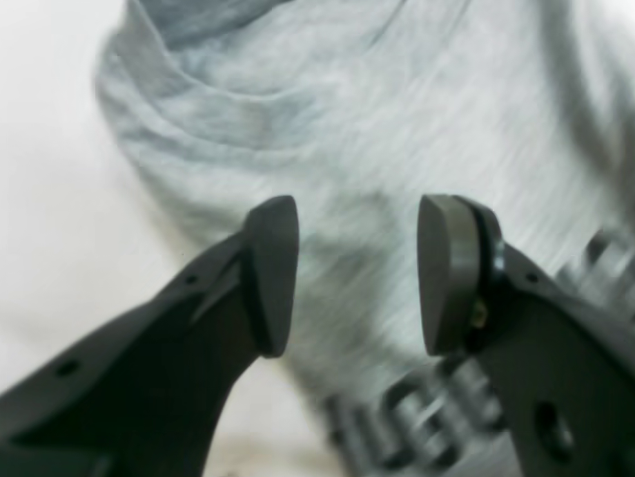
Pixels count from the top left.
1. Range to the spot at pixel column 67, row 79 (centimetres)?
22.1 centimetres
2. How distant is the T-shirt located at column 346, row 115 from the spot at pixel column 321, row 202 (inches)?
1.7 inches
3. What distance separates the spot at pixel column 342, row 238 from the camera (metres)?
0.184 metres
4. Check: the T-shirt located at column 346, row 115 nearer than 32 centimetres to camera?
yes
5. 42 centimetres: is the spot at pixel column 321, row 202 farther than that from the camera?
no
